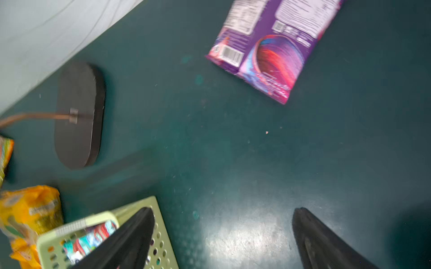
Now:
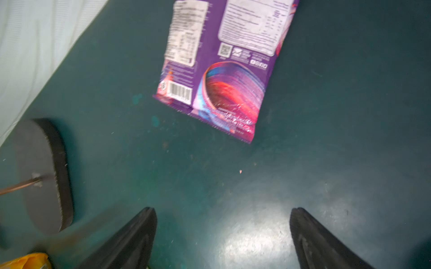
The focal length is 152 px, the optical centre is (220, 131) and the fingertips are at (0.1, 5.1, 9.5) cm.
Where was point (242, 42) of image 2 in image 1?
[293, 23]
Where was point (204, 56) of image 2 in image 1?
[261, 28]
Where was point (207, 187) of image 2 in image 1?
[233, 143]
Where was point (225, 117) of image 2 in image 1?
[266, 80]
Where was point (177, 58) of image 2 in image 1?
[236, 27]
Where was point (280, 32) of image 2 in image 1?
[325, 21]
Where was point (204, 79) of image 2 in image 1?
[257, 46]
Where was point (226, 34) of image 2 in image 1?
[282, 14]
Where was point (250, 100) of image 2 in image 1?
[290, 69]
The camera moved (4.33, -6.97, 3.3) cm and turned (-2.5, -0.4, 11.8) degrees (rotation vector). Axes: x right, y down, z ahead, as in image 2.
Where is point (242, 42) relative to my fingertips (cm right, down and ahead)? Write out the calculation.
Same point in image 1: (293, 23)
Lens distortion: small
Corrected for the turn = (293, 23) rotated by (2.5, 0.4, -11.8) degrees = (272, -1)
Shift in y = -1 - 42 = -43 px
Pixels from centre = -1 - 131 = -132 px
Depth = (focal length * move down - pixels from centre * move ahead) / shift = (152 * (-6.97) - (-132) * 3.3) / (-43) = (-1059.44 - (-435.6)) / (-43) = -623.84 / (-43) = 14.5 cm
Right of the camera ≈ 2.1 cm
Down from the camera ≈ -7.9 cm
From the fingertips = (right, down, depth) - fingertips = (2.1, -7.9, 14.5) - (0.1, 5.1, 9.5) = (2.0, -13.0, 5.0) cm
Would the fingertips close on that exact spot? no
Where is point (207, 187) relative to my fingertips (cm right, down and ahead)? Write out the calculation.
Same point in image 1: (233, 143)
Lens distortion: small
Corrected for the turn = (233, 143) rotated by (2.5, 0.4, -11.8) degrees = (236, 133)
Shift in y = 133 - 187 = -54 px
Pixels from centre = 133 - 131 = 2 px
Depth = (focal length * move down - pixels from centre * move ahead) / shift = (152 * (-6.97) - 2 * 3.3) / (-54) = (-1059.44 - 6.6) / (-54) = -1066.04 / (-54) = 19.7 cm
Right of the camera ≈ -1.6 cm
Down from the camera ≈ 6.9 cm
From the fingertips = (right, down, depth) - fingertips = (-1.6, 6.9, 19.7) - (0.1, 5.1, 9.5) = (-1.7, 1.8, 10.2) cm
Would the fingertips close on that exact spot? no
